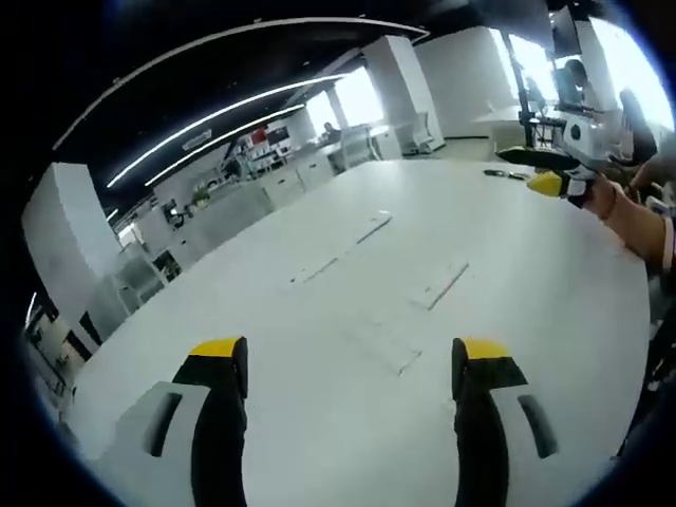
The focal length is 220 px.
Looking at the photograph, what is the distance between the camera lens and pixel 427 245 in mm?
392

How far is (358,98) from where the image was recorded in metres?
4.231

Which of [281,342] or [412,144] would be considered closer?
[281,342]

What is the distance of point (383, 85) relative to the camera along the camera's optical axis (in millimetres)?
3276

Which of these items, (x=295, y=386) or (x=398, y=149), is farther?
(x=398, y=149)

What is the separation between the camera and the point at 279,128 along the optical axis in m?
4.617

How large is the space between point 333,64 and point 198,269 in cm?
470.1

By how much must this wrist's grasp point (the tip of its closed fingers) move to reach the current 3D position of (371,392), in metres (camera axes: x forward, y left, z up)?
(0.088, -0.029, -0.111)

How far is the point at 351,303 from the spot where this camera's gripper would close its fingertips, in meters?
0.222

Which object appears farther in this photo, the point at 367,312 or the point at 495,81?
the point at 495,81

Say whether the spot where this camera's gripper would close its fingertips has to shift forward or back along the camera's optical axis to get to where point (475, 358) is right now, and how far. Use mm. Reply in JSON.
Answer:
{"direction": "back", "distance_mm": 57}

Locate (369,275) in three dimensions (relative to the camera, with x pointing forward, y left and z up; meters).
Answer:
(0.385, -0.038, -0.048)

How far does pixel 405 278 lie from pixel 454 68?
15.705ft

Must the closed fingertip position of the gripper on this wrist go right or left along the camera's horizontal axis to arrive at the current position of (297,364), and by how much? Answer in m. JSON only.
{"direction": "left", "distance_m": 0.066}

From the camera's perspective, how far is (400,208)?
55.5 cm

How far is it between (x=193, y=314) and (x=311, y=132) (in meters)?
5.536

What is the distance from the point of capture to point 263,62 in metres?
2.398

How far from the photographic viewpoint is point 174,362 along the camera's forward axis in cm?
33.8

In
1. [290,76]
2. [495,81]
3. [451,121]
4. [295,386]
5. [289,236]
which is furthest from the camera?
[451,121]

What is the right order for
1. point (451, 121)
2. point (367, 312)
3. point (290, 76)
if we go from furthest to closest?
point (451, 121), point (290, 76), point (367, 312)

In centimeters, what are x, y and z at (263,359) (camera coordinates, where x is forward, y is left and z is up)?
(29.9, 12.9, -17.3)

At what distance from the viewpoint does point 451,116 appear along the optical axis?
12.244 feet

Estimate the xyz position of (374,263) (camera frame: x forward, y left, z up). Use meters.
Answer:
(0.407, -0.050, -0.029)

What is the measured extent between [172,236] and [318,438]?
93.10 inches

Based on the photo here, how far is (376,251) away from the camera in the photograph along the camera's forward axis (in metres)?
0.437

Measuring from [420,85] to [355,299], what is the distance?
13.817ft

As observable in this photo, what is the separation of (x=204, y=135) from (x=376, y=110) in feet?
11.723
